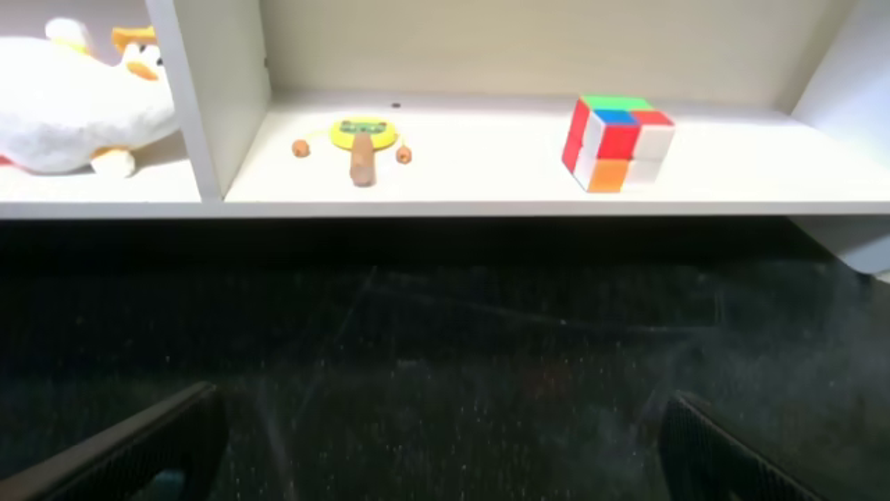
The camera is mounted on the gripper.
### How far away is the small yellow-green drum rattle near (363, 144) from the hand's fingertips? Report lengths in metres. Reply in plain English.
The distance separating the small yellow-green drum rattle near (363, 144) from the fingertips is 0.26m.

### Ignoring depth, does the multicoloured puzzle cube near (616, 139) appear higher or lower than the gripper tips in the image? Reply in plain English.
The multicoloured puzzle cube near (616, 139) is higher in the image.

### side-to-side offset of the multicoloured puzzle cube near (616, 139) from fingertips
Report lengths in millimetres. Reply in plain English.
Laterally, the multicoloured puzzle cube near (616, 139) lies away from the gripper tips by 106mm to the right.

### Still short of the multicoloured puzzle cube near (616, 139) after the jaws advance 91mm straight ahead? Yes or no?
yes

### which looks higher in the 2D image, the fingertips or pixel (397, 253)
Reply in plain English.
In the 2D image, pixel (397, 253) appears higher than the fingertips.

